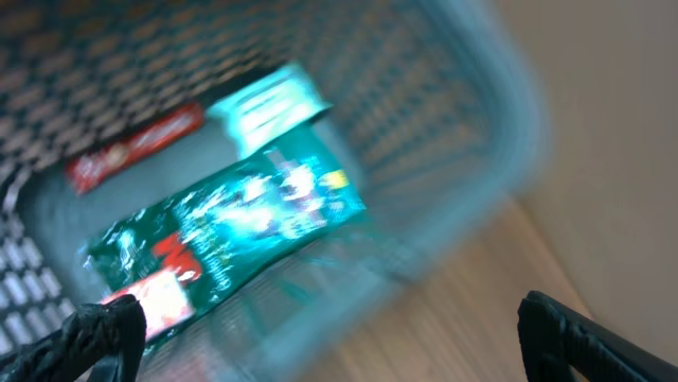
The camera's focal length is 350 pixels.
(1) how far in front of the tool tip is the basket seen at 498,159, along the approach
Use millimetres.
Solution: 154 mm in the pointing direction.
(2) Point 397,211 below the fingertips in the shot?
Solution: No.
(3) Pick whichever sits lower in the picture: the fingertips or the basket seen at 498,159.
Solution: In the picture, the fingertips appear lower than the basket seen at 498,159.
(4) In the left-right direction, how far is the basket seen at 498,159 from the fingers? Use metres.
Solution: About 0.111 m to the right.
